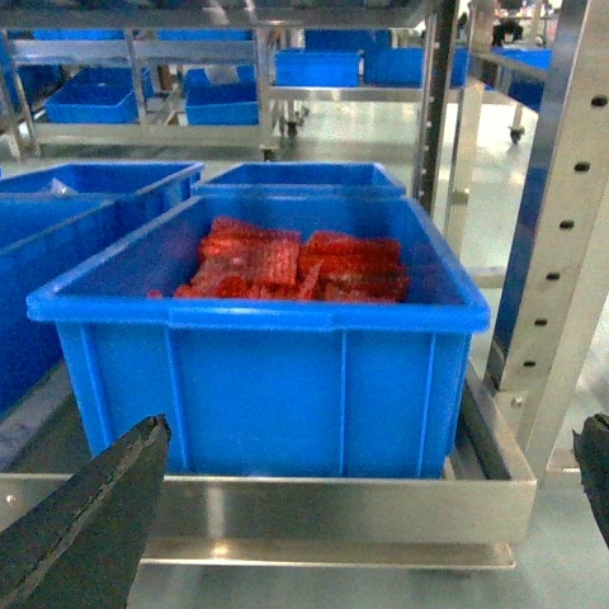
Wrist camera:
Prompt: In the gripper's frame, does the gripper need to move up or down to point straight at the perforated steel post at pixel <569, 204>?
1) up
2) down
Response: 2)

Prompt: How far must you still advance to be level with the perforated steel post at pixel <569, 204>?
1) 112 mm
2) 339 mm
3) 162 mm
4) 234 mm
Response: 2)

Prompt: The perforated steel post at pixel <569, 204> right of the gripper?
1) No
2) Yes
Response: 2)

